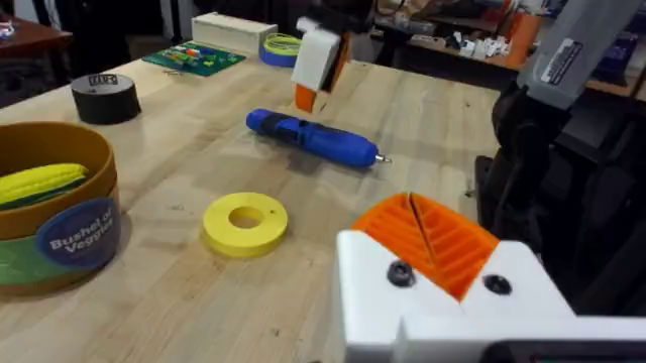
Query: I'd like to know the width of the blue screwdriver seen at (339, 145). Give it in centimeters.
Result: 4.2
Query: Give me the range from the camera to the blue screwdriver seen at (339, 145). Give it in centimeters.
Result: 50.7
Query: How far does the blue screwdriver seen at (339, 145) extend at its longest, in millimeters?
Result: 225
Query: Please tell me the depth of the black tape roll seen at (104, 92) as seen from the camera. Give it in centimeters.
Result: 53.4
